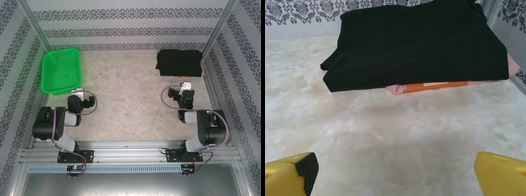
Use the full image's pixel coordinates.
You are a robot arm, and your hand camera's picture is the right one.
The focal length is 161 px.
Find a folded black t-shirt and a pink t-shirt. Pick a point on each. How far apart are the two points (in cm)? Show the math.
Folded black t-shirt: pixel (416, 41), depth ≈ 29.7 cm
Pink t-shirt: pixel (428, 86), depth ≈ 25.4 cm
Difference in the image plane ≈ 8.9 cm
Depth difference = 29.7 − 25.4 = 4.3 cm
Straight-line distance = √(difference in the image plane² + depth difference²) = √(8.9² + 4.3²) = 9.9 cm
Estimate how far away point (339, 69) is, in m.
0.256
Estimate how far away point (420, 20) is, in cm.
32.3
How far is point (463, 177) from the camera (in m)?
0.170
